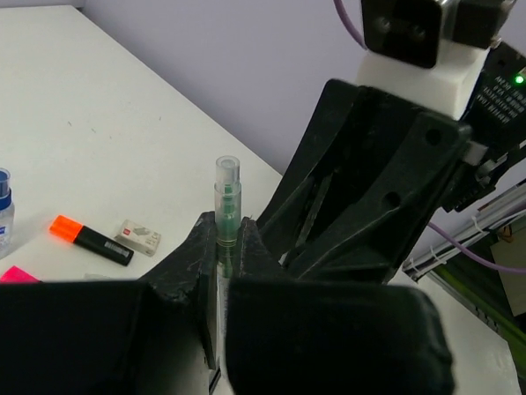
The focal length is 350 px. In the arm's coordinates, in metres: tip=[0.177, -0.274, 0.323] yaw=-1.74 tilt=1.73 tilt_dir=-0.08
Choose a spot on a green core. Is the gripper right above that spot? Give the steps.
Green core: pixel (226, 191)
Going straight down, the gripper lands: below the picture
Error right in the picture ≈ -0.015 m
Error up in the picture ≈ -0.014 m (measured parallel to the ground, though from here the point appears above the landing spot)
Picture right, in the arm's axes = (cos(yaw), sin(yaw)) = (cos(-1.74), sin(-1.74)) = (-0.168, -0.986)
Picture up, in the arm's axes = (-sin(yaw), cos(yaw)) = (0.986, -0.168)
Move = error right × picture right + error up × picture up = -0.015 × (-0.168, -0.986) + (-0.014) × (0.986, -0.168) = (-0.011, 0.017) m
New position = tip + move = (0.177, -0.274) + (-0.011, 0.017) = (0.166, -0.257) m
Distance to move = √((-0.011)² + 0.017²) = 0.02025 m
Lined up (within 0.02 m)? 0.02025 ≥ 0.02, so no
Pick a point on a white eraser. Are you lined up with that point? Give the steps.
White eraser: pixel (137, 236)
Going straight down, the gripper lands: below the picture
Error right in the picture ≈ 0.000 m
Error up in the picture ≈ 0.209 m
Picture right, in the arm's axes = (cos(yaw), sin(yaw)) = (cos(-1.74), sin(-1.74)) = (-0.168, -0.986)
Picture up, in the arm's axes = (-sin(yaw), cos(yaw)) = (0.986, -0.168)
Move = error right × picture right + error up × picture up = 0.000 × (-0.168, -0.986) + 0.209 × (0.986, -0.168) = (0.206, -0.035) m
New position = tip + move = (0.177, -0.274) + (0.206, -0.035) = (0.383, -0.309) m
Distance to move = √(0.206² + (-0.035)²) = 0.209 m
Lined up (within 0.02 m)? 0.209 ≥ 0.02, so no
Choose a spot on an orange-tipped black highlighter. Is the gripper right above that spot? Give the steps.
Orange-tipped black highlighter: pixel (90, 239)
Going straight down, the gripper lands: below the picture
Error right in the picture ≈ -0.054 m
Error up in the picture ≈ 0.183 m
Picture right, in the arm's axes = (cos(yaw), sin(yaw)) = (cos(-1.74), sin(-1.74)) = (-0.168, -0.986)
Picture up, in the arm's axes = (-sin(yaw), cos(yaw)) = (0.986, -0.168)
Move = error right × picture right + error up × picture up = -0.054 × (-0.168, -0.986) + 0.183 × (0.986, -0.168) = (0.190, 0.022) m
New position = tip + move = (0.177, -0.274) + (0.190, 0.022) = (0.367, -0.252) m
Distance to move = √(0.190² + 0.022²) = 0.191 m
Lined up (within 0.02 m)? 0.191 ≥ 0.02, so no
